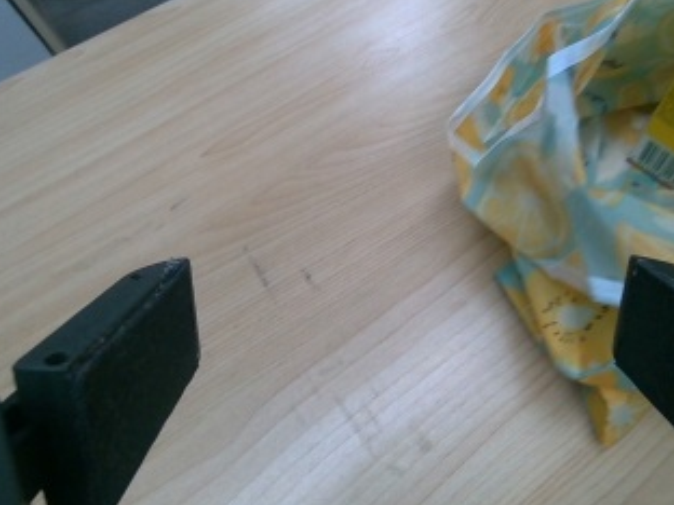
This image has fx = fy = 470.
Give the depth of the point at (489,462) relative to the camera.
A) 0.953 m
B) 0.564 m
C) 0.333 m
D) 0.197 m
D) 0.197 m
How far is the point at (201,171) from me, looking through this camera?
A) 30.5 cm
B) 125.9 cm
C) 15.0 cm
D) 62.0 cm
A) 30.5 cm
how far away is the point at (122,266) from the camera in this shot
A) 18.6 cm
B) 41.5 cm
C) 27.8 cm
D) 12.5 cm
C) 27.8 cm
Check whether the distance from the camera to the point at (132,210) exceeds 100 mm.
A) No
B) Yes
B) Yes
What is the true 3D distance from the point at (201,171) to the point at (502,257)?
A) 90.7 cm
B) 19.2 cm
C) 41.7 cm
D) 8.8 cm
B) 19.2 cm
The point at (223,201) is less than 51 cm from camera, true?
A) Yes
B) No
A) Yes
